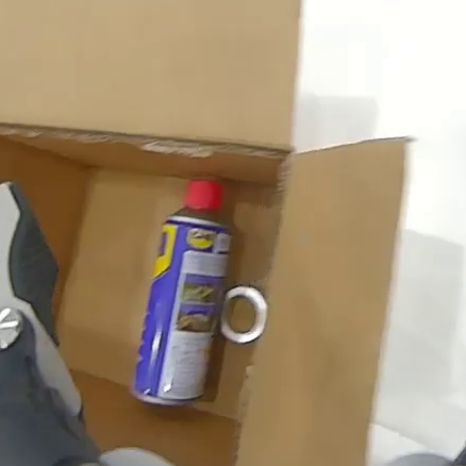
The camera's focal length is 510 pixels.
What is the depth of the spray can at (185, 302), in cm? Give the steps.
Actual span ≈ 19.2 cm
Opposite edges: (168, 403), (207, 181)
Span in pixels = sqrt((207 - 168)^2 + (403 - 181)^2) = 225 px
Distance = focal length * actual span / span in pixels = 510 * 19.2 / 225 = 43.5 cm
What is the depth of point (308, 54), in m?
0.53
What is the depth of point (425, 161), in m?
0.46
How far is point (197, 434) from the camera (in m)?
0.42
